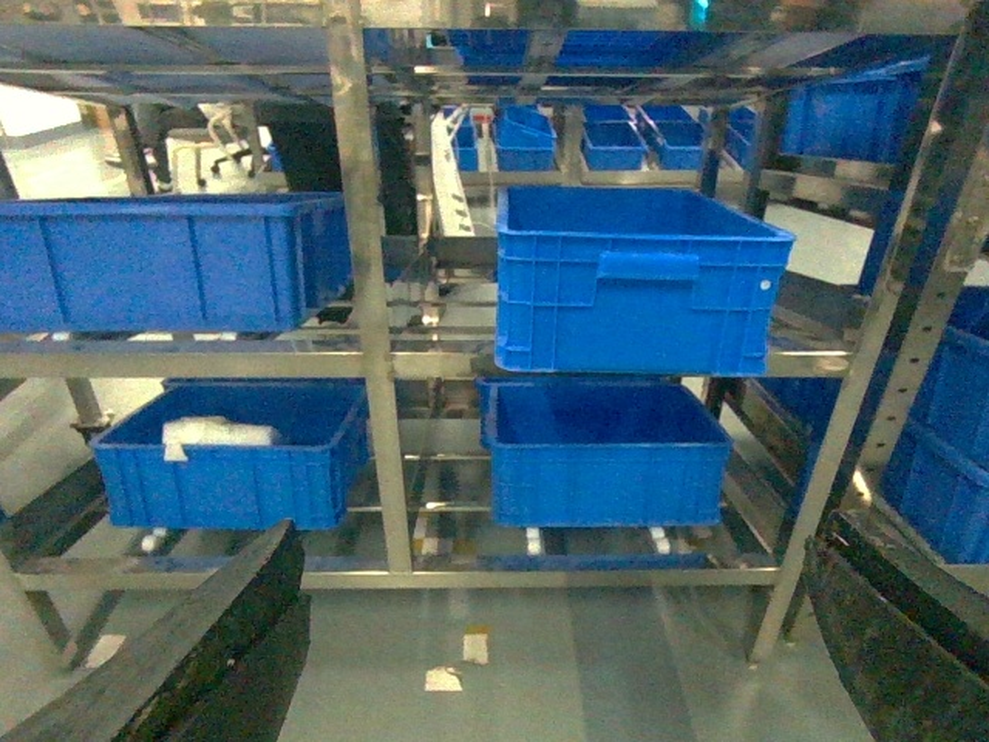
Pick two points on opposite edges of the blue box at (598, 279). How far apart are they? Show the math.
Actual size ≈ 30.6 cm
Edge pixels: (500, 277), (778, 283)
Apparent size = sqrt((778 - 500)^2 + (283 - 277)^2) = 278 px
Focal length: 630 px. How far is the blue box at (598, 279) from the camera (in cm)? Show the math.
Distance = focal length * actual size / apparent size = 630 * 30.6 / 278 = 69.3 cm
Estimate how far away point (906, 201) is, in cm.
74.0
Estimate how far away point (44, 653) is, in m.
1.097
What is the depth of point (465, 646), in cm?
121.1
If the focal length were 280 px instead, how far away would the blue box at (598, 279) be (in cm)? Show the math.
Distance = focal length * actual size / apparent size = 280 * 30.6 / 278 = 30.8 cm
